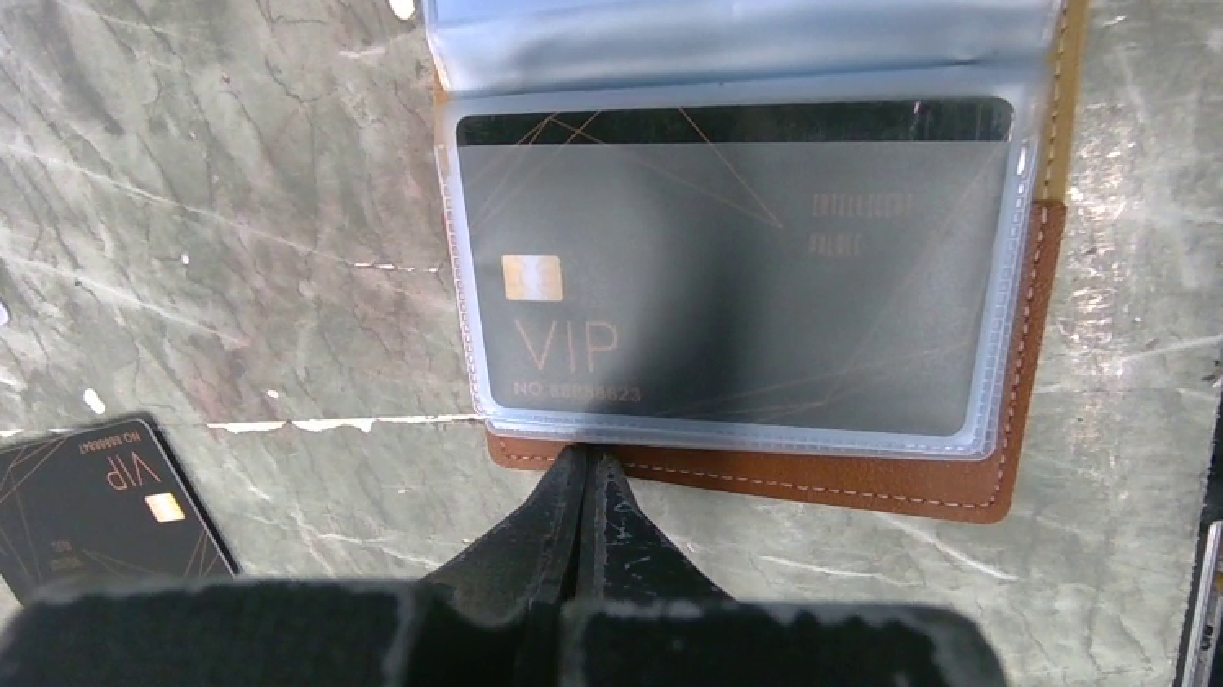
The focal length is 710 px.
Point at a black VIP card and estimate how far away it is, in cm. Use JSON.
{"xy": [732, 255], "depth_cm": 11.6}
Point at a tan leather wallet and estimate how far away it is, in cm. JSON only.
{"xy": [942, 490], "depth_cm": 12.9}
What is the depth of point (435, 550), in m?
0.178
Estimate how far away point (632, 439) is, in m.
0.136
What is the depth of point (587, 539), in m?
0.094
